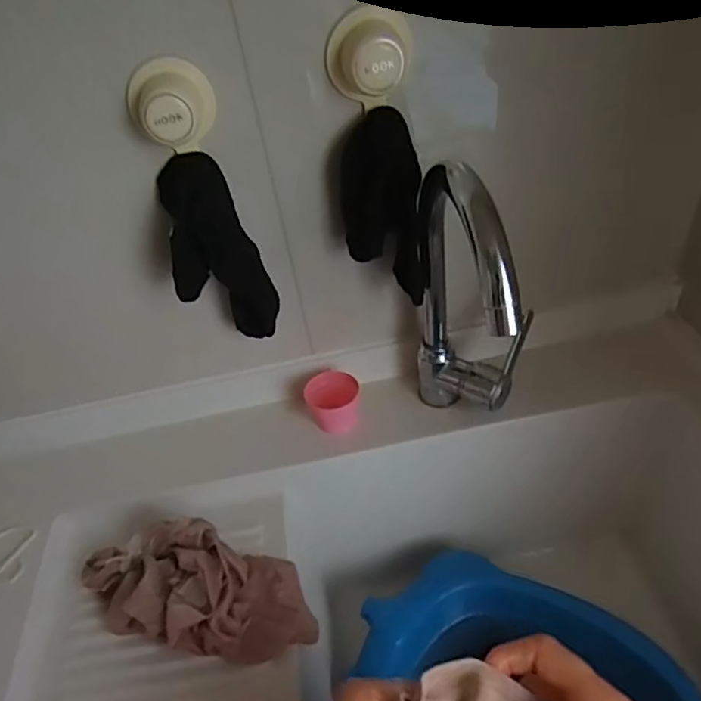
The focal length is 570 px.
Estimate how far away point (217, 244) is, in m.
0.495
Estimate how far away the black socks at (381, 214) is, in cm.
50.1
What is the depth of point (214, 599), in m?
0.493
